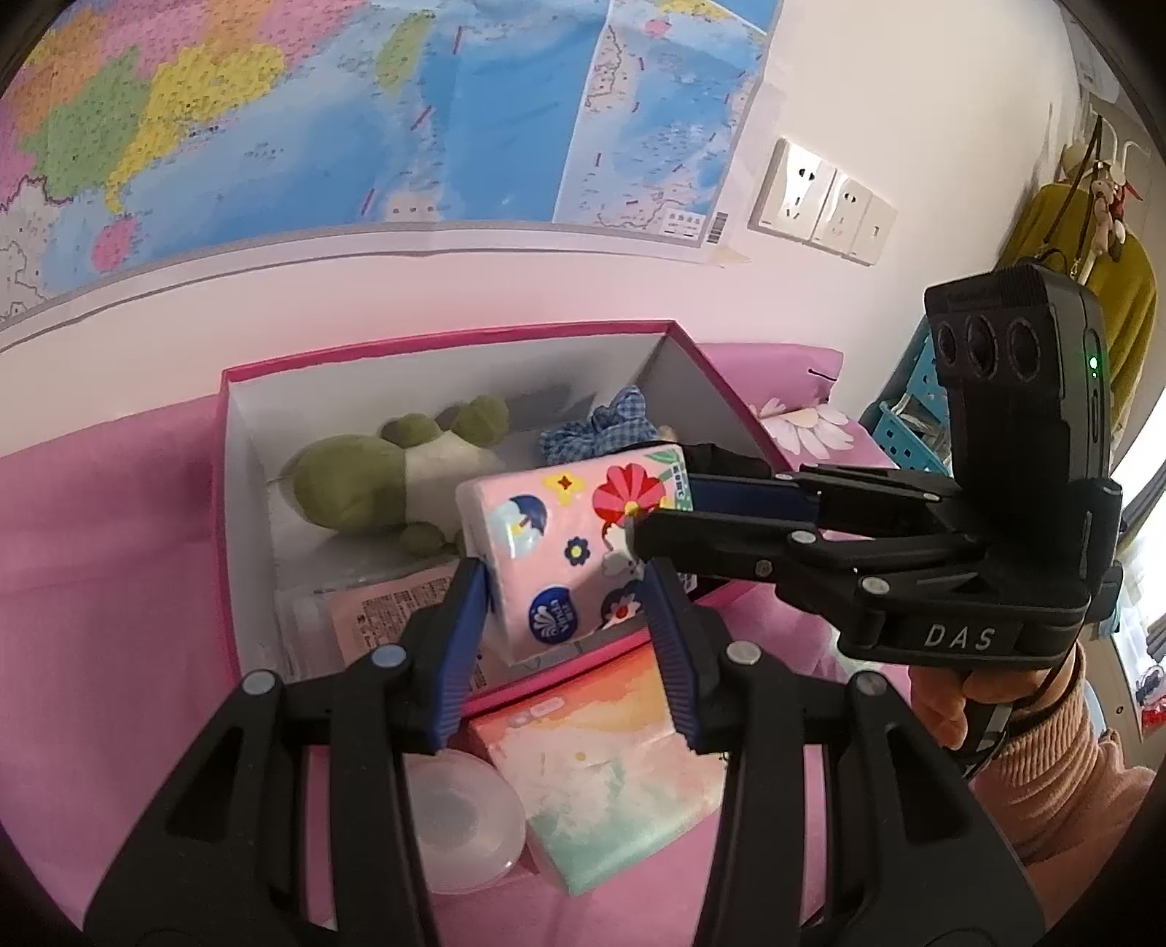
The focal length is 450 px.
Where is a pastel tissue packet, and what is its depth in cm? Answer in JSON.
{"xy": [548, 530], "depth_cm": 10.2}
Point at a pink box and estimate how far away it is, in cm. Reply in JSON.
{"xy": [552, 373], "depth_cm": 27.7}
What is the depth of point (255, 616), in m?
0.14
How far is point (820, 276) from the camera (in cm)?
39.4
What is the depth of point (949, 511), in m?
0.11
